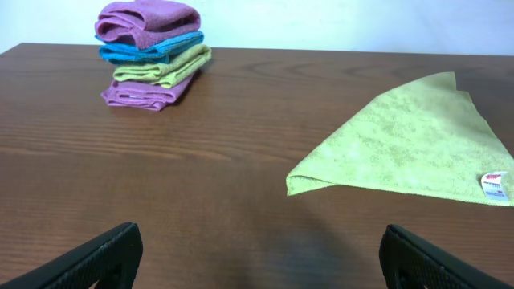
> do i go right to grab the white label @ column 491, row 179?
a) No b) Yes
b
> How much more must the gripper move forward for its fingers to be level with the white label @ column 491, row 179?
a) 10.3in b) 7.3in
b
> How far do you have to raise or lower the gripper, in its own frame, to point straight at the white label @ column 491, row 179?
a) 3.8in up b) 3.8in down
b
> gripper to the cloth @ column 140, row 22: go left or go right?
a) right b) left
b
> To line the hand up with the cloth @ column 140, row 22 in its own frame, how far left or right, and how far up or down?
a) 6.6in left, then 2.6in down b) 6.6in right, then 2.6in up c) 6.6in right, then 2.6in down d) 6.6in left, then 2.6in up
d
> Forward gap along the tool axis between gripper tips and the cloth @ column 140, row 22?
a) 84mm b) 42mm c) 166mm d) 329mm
d
